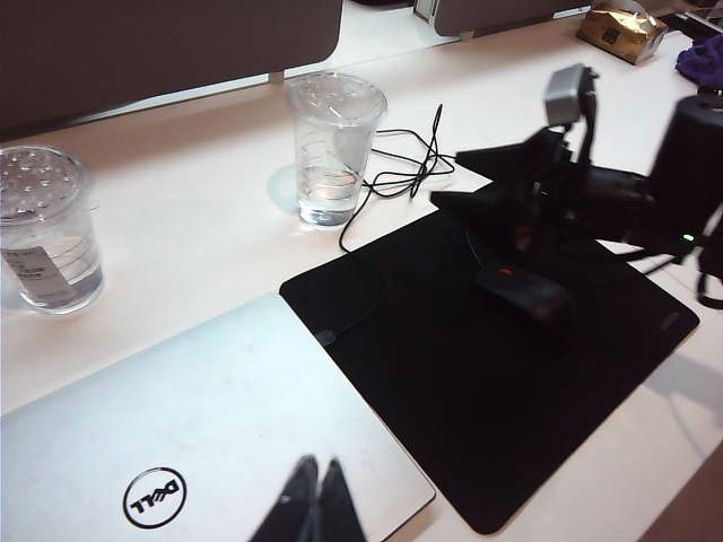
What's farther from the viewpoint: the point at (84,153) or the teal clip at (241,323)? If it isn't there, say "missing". missing
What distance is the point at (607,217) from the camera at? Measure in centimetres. About 40.0 centimetres.
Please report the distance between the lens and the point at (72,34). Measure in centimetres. About 55.9 centimetres.
